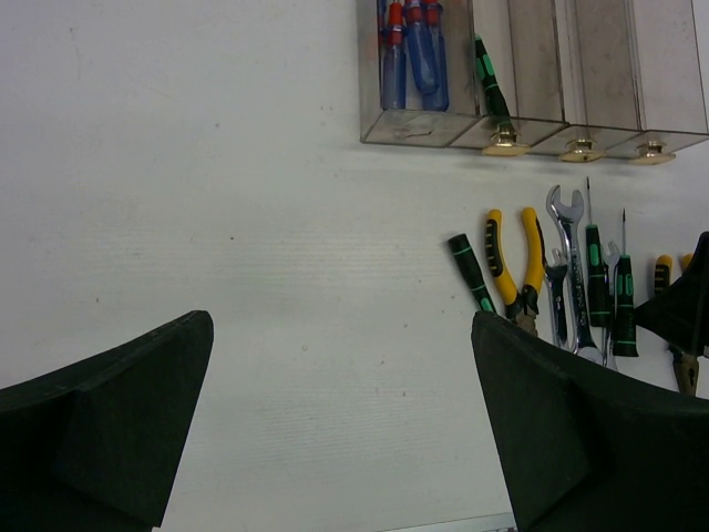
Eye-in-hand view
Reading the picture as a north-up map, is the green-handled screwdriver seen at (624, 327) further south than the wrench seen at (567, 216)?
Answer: Yes.
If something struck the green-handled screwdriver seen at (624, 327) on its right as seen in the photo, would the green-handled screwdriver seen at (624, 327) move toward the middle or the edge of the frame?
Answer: The middle.
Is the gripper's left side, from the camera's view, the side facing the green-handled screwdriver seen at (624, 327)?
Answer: No.
